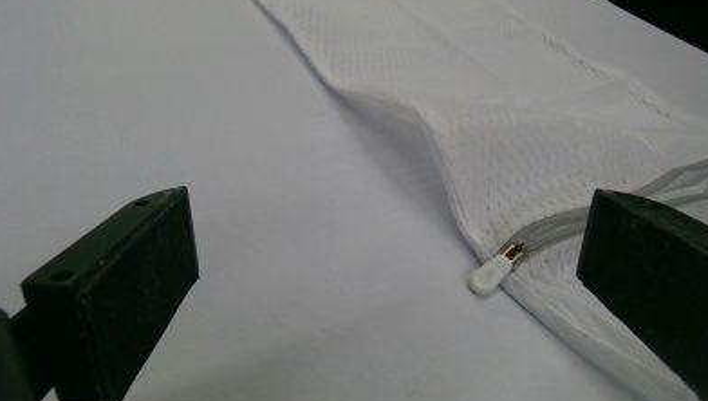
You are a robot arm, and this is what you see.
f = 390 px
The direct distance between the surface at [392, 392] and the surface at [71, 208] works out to 15 cm.
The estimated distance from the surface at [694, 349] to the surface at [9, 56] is 31 cm.
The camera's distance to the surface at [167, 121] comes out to 20 cm.
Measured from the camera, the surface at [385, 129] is 24 cm away.
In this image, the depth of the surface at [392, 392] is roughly 14 cm.
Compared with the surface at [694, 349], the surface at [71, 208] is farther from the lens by 9 cm.
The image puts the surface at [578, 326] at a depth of 17 cm.
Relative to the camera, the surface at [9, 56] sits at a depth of 21 cm.
